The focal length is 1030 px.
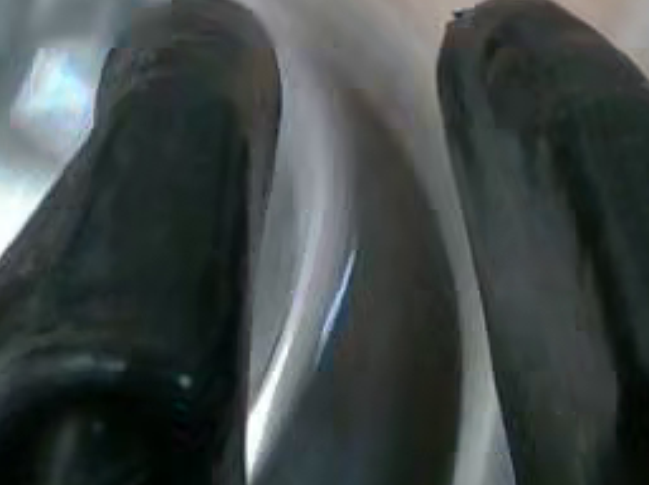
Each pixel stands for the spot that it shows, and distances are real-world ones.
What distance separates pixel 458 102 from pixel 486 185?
0.034 feet

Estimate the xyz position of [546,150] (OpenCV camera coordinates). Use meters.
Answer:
(0.016, -0.007, 0.072)

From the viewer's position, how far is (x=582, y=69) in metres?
0.076

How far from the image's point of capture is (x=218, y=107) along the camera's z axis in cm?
7.3

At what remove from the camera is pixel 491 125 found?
8.2 cm

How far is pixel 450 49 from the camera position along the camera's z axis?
0.312 ft

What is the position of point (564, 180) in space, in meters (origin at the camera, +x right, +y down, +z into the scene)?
(0.016, -0.004, 0.069)

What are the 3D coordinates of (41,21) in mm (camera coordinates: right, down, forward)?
(-48, -38, 167)

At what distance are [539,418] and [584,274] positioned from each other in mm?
13

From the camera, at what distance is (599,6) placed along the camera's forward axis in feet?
0.687

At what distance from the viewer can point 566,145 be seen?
70 mm

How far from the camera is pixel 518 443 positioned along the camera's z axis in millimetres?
78

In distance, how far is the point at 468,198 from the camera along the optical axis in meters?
0.092

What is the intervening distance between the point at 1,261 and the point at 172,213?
0.039 feet

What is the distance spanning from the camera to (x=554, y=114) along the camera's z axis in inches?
2.84
